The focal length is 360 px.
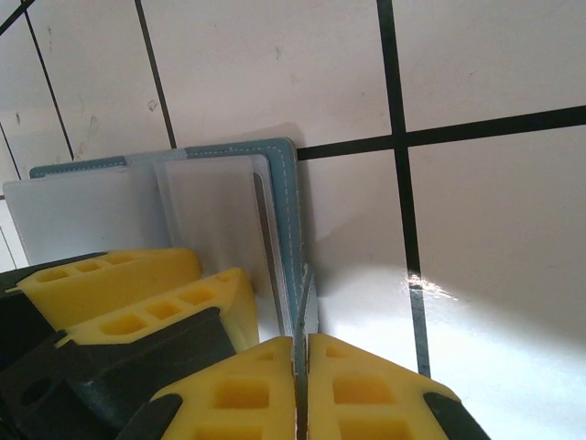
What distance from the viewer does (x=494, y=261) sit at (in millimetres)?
94

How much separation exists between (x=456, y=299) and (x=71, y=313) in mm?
123

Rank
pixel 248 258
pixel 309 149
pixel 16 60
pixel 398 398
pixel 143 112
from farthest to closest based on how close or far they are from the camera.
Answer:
pixel 16 60
pixel 143 112
pixel 248 258
pixel 309 149
pixel 398 398

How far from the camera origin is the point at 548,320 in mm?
90

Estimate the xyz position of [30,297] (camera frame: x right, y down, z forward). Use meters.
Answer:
(-0.082, 0.023, 0.112)

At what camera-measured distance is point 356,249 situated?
0.386 feet

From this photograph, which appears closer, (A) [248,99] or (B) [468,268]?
(B) [468,268]

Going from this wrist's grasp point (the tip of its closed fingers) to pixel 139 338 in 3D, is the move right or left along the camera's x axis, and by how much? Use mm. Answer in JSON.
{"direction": "left", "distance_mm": 39}

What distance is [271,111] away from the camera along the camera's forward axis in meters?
0.121

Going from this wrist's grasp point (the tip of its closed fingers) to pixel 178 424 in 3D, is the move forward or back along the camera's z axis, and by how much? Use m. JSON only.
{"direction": "back", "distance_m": 0.038}

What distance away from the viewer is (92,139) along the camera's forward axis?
0.642 ft

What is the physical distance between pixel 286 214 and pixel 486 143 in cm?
6.3

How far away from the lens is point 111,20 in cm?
15.7

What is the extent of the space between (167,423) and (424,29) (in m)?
0.099

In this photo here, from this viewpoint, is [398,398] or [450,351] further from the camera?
[450,351]

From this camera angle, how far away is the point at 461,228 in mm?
96

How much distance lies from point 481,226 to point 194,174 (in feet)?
0.343

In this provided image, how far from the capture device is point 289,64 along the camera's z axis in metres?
0.112

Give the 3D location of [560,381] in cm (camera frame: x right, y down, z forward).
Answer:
(7.0, 4.1, 9.3)

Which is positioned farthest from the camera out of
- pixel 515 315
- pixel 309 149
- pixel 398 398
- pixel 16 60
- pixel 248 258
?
pixel 16 60

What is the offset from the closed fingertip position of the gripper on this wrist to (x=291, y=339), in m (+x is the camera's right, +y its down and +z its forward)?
(-0.002, -0.007, -0.006)

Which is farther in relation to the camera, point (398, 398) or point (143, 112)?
point (143, 112)

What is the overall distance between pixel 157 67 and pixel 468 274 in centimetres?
13.9

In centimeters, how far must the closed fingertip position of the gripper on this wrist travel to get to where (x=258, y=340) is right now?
4.1

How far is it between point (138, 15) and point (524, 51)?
5.51 inches

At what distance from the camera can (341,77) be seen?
103 millimetres

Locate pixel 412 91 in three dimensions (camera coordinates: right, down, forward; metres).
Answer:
(0.031, -0.034, 0.093)
